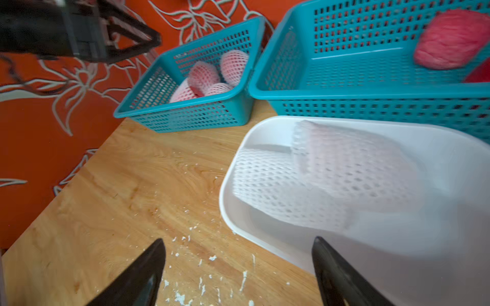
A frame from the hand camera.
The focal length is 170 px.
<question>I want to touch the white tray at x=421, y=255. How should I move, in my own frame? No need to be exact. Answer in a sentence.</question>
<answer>Relative to the jaws and in their own frame, the white tray at x=421, y=255 is 7 in to the right, 3 in down and 2 in forward.</answer>
